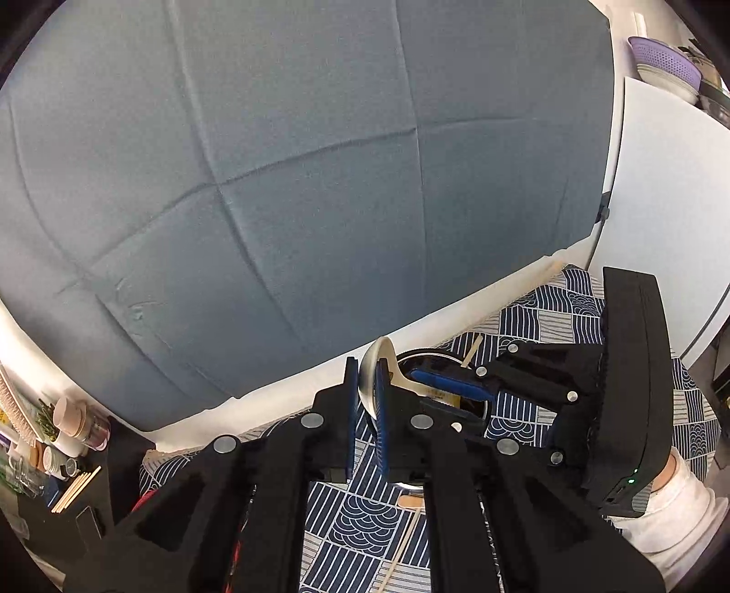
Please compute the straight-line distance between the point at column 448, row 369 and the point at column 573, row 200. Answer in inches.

21.4 inches

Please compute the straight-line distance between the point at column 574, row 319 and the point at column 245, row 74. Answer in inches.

23.3 inches

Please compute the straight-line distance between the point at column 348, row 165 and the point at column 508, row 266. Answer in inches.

14.8 inches

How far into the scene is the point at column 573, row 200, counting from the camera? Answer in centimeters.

45.1 centimeters

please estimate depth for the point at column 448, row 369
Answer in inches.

6.8 inches

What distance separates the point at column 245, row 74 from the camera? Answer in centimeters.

16.2 centimeters

